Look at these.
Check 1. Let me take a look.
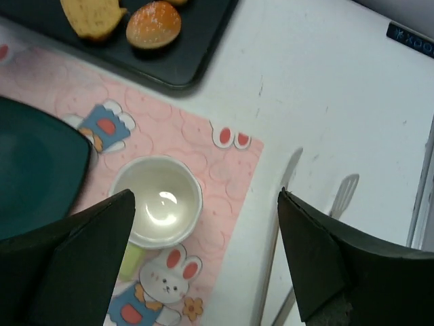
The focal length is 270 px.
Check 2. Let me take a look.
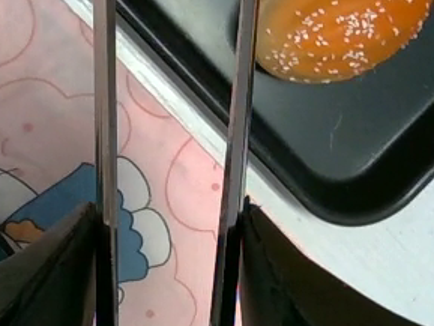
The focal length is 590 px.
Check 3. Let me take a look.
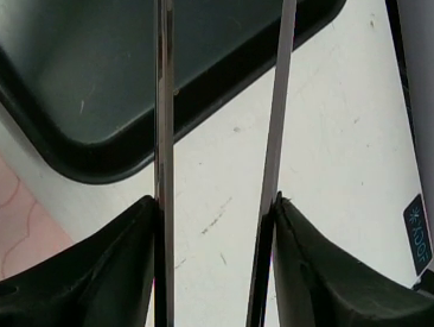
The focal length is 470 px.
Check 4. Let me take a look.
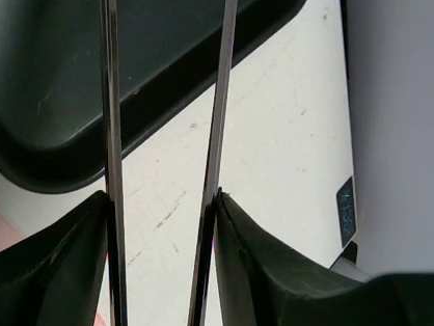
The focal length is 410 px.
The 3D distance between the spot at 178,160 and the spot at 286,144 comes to 12.5 cm.
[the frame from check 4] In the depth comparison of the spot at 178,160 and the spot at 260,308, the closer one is the spot at 260,308.
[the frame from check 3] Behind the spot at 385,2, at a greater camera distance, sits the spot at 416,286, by 18.8 cm.
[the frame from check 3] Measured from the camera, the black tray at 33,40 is 22.7 cm away.
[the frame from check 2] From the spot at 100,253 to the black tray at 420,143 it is 19.7 cm.
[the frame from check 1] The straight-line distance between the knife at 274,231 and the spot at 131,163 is 21.2 cm.
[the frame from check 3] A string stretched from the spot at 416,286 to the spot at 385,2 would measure 35.8 cm.
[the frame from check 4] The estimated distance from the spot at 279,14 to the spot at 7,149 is 18.8 cm.
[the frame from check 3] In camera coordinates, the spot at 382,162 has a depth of 43.4 cm.
